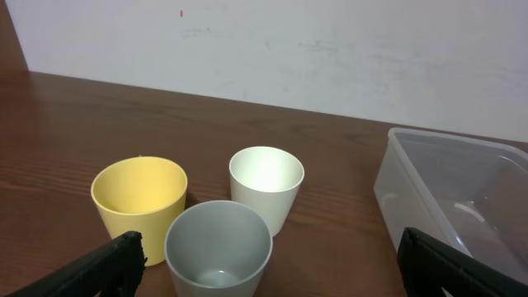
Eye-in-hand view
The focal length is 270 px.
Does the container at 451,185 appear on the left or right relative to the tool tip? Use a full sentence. To center on the container at 451,185, the arm must translate right.
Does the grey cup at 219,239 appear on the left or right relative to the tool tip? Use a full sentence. To center on the grey cup at 219,239, the arm must translate left.
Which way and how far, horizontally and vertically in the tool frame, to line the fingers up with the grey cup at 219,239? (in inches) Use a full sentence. To line the gripper up with the grey cup at 219,239 in its own frame, it should move 1.7 inches to the left and 4.2 inches down.
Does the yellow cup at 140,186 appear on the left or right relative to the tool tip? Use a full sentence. To center on the yellow cup at 140,186, the arm must translate left.
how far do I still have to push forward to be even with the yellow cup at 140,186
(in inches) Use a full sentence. Counting only the direction the gripper points, the yellow cup at 140,186 is ahead of the jaw tips by 6.1 inches.
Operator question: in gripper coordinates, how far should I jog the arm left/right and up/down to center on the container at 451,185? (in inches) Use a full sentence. To center the container at 451,185 on the tool axis, the gripper moves 10.5 inches to the right and 5.7 inches down.
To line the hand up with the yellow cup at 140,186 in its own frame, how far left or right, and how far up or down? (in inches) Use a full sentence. The alignment correction needed for the yellow cup at 140,186 in the tool frame is 5.0 inches to the left and 3.1 inches down.
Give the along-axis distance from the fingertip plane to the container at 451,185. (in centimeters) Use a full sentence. Moving straight along its axis, the tool tip reaches the level of the container at 451,185 after 25.2 centimeters.
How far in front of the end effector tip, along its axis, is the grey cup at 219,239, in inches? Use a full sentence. The approach-axis offset between the TCP and the grey cup at 219,239 is 4.3 inches.
